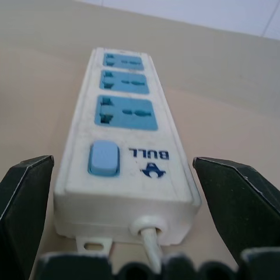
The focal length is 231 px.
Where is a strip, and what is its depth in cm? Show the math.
Position in the image: (126, 157)
Opposite edges: (67, 141), (191, 174)
Span in the image = √((191 - 67)² + (174 - 141)²) = 128 px
True span ≈ 5.8 cm
Distance = focal length × true span / span in the image = 231 × 5.8 / 128 = 10.5 cm
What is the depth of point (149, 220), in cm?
9.2
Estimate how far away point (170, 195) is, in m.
0.089
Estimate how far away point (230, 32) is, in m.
0.460
